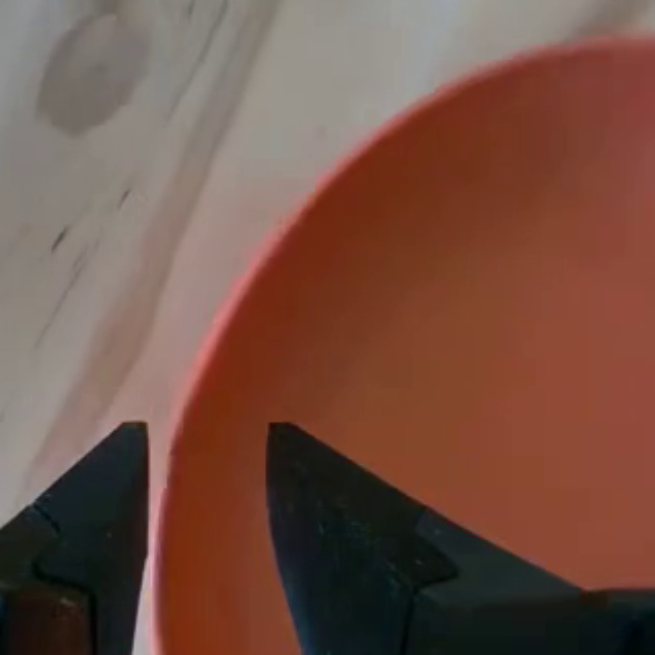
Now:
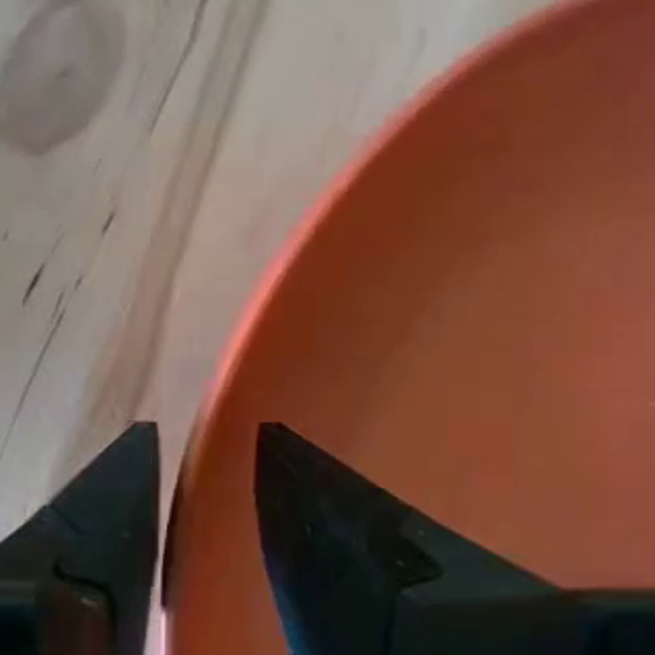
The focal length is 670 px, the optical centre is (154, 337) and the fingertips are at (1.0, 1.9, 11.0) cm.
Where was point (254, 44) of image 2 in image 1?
[255, 61]
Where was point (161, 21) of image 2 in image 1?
[181, 34]
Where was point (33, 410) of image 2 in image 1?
[49, 348]
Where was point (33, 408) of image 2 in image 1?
[49, 346]
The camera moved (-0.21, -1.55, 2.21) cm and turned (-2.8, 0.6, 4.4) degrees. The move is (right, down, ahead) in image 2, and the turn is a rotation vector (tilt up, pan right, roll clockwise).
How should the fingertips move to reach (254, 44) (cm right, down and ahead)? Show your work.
Same point in image 1: (255, 61)
Lens distortion: small
Without the rotation = (255, 61) rotated by (2.8, -0.6, -4.4) degrees = (227, 15)
Parallax in y = 15 - 44 = -29 px
Pixels from centre = 15 - 337 = -322 px
Depth = (focal length * move down - pixels from centre * move ahead) / parallax = (670 * (-1.55) - (-322) * 2.21) / (-29) = (-1038.5 - (-711.62)) / (-29) = -326.88 / (-29) = 11.3 cm
Right of the camera = (x - centre x) * depth / focal length = (254 - 154) * 11.3 / 670 = 1.7 cm
Down from the camera = (y - centre y) * depth / focal length = (44 - 337) * 11.3 / 670 = -4.9 cm
From the fingertips = (right, down, depth) - fingertips = (1.7, -4.9, 11.3) - (1.0, 1.9, 11.0) = (0.7, -6.8, 0.3) cm
Would closing now pinch that exact spot? no
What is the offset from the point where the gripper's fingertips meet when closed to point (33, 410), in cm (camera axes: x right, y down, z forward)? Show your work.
Same point in image 1: (49, 348)
Lens distortion: small
Without the rotation = (49, 348) rotated by (2.8, -0.6, -4.4) degrees = (42, 324)
Parallax in y = 324 - 410 = -86 px
Pixels from centre = 324 - 337 = -13 px
Depth = (focal length * move down - pixels from centre * move ahead) / parallax = (670 * (-1.55) - (-13) * 2.21) / (-86) = (-1038.5 - (-28.73)) / (-86) = -1009.77 / (-86) = 11.7 cm
Right of the camera = (x - centre x) * depth / focal length = (33 - 154) * 11.7 / 670 = -2.1 cm
Down from the camera = (y - centre y) * depth / focal length = (410 - 337) * 11.7 / 670 = 1.3 cm
From the fingertips = (right, down, depth) - fingertips = (-2.1, 1.3, 11.7) - (1.0, 1.9, 11.0) = (-3.1, -0.6, 0.7) cm
Would closing now pinch that exact spot? maybe
